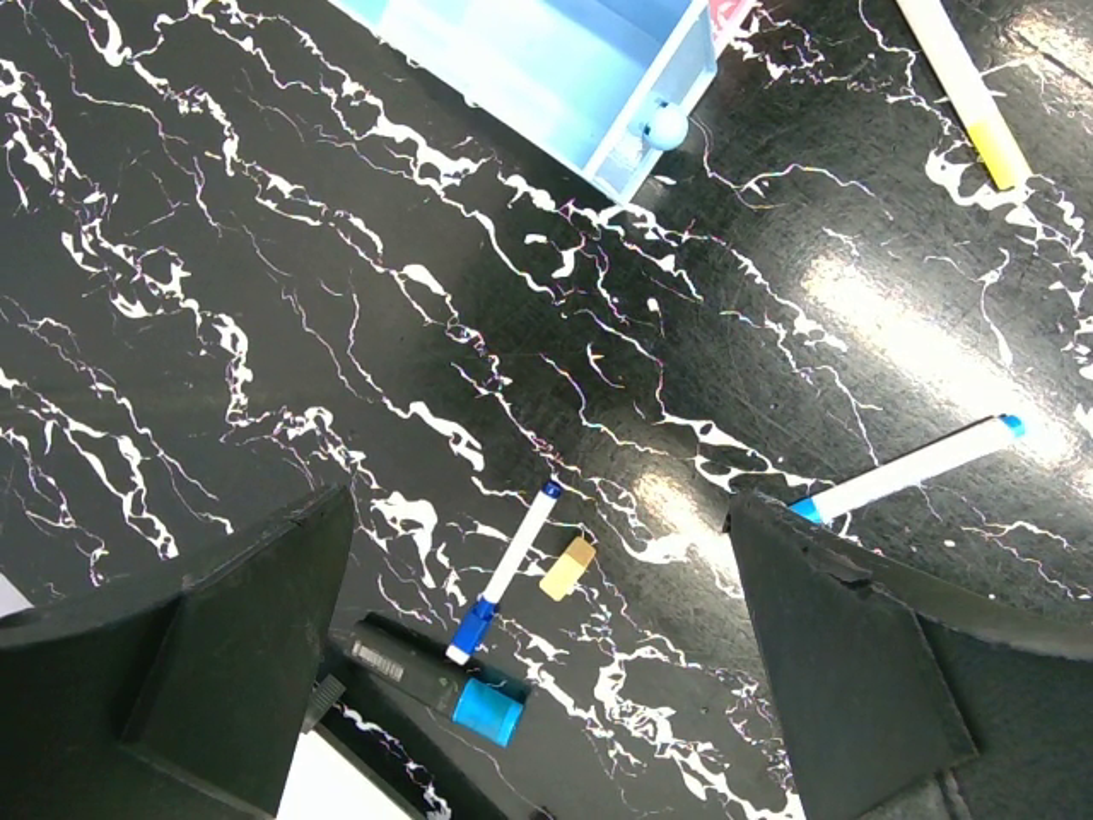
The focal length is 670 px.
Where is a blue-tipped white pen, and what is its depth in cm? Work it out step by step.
Location: (472, 631)
Opposite edges: (455, 662), (554, 482)
Size in pixels = sqrt((554 - 455)^2 + (662 - 482)^2) = 205 px
Physical size: about 11.3 cm
Distance from the camera = focal length * physical size / size in pixels = 670 * 11.3 / 205 = 36.9 cm
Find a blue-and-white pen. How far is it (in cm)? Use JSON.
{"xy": [987, 436], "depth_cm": 29.0}
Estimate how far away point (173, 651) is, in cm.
7.9
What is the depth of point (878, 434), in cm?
30.7
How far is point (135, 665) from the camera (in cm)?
7.2
